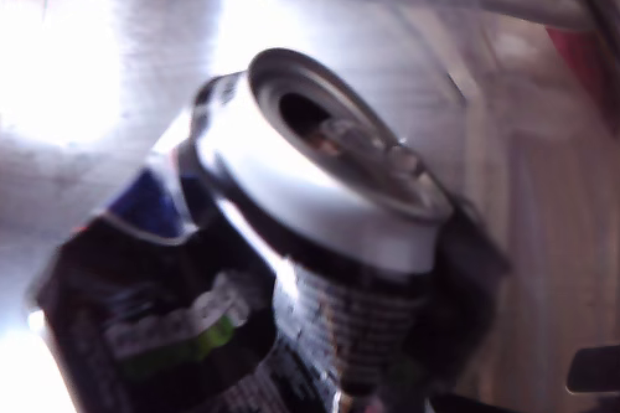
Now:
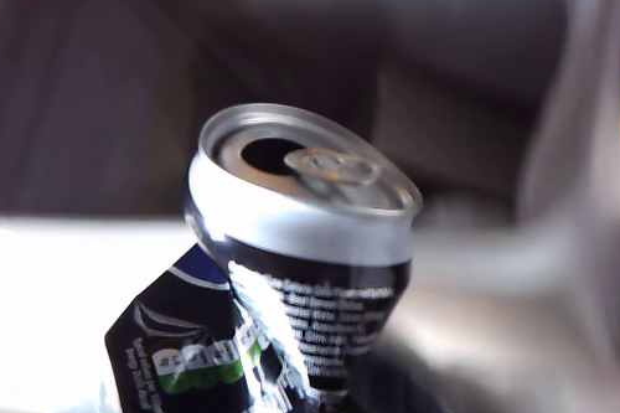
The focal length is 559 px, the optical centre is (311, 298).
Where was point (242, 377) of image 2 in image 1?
moved
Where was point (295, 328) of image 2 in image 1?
moved
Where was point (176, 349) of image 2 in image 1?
moved
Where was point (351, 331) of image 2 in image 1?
moved
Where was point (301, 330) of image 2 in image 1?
moved
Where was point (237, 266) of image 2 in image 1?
moved
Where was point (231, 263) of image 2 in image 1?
moved
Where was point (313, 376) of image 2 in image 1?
moved
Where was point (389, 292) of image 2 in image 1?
moved
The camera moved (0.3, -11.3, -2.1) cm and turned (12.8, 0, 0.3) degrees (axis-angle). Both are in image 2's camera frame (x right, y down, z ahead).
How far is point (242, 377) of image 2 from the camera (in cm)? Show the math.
In image 1: it moved, so can't triangulate
Depth ≈ 17.4 cm
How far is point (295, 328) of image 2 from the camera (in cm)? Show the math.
In image 1: it moved, so can't triangulate
Depth ≈ 13.4 cm
